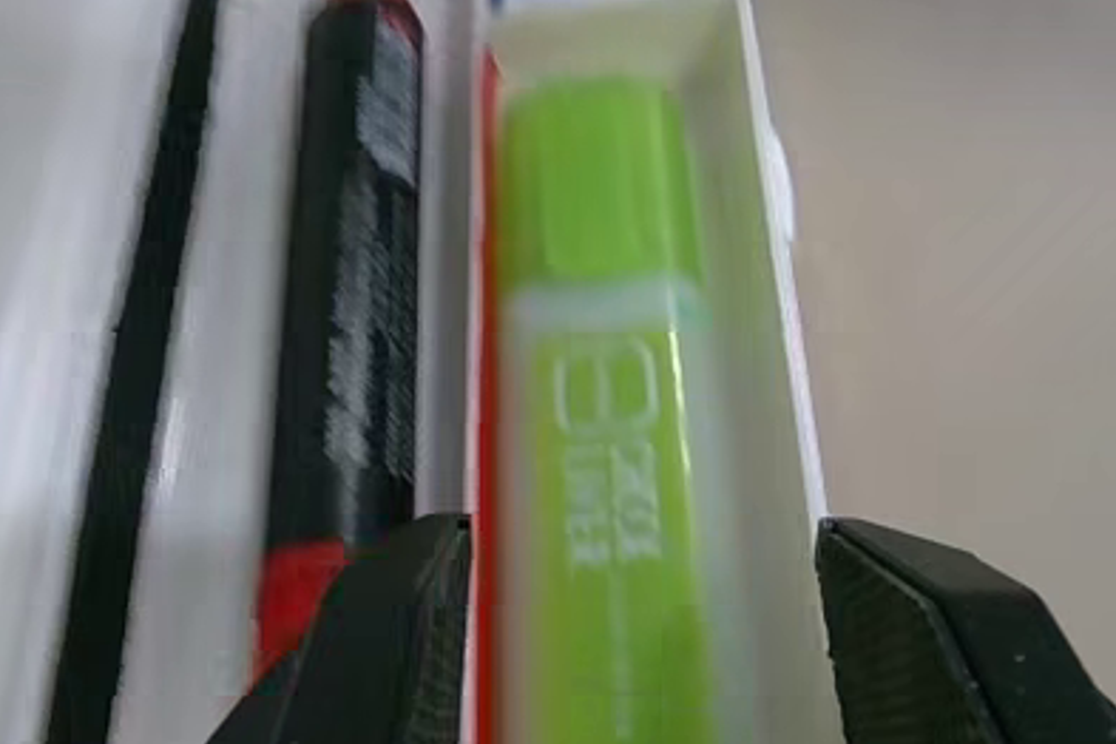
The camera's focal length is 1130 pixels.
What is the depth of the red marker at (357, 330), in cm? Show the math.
Physical size ~ 1.6 cm
Endpoints: (283, 325), (416, 335)
Apparent size = sqrt((416 - 283)**2 + (335 - 325)**2) = 133 px
Depth = focal length * physical size / apparent size = 1130 * 1.6 / 133 = 13.6 cm
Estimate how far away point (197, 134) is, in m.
0.157
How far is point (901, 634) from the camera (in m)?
0.089
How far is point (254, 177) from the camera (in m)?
0.156
